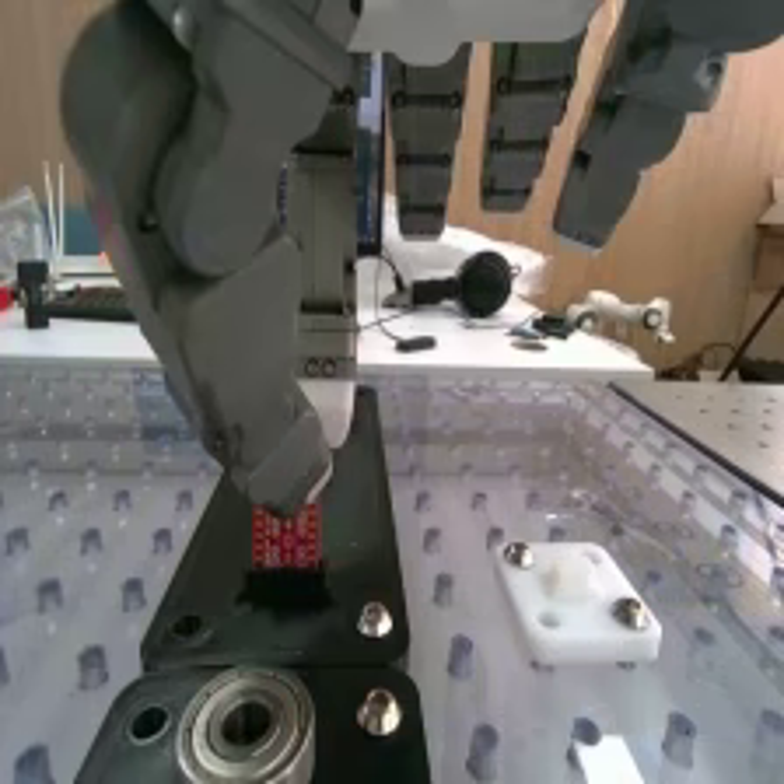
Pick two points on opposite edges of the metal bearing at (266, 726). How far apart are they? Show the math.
True span ~ 2.4 cm
Endpoints: (180, 726), (313, 726)
Apparent span = 313 - 180 = 133 px
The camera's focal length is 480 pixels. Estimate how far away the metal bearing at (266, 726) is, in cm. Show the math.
Distance from the camera = focal length * true span / apparent span = 480 * 2.4 / 133 = 8.7 cm
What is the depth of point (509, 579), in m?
0.154
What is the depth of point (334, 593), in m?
0.142
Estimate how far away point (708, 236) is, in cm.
271.7
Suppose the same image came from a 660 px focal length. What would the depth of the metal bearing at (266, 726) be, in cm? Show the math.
Distance from the camera = focal length * true span / apparent span = 660 * 2.4 / 133 = 11.9 cm
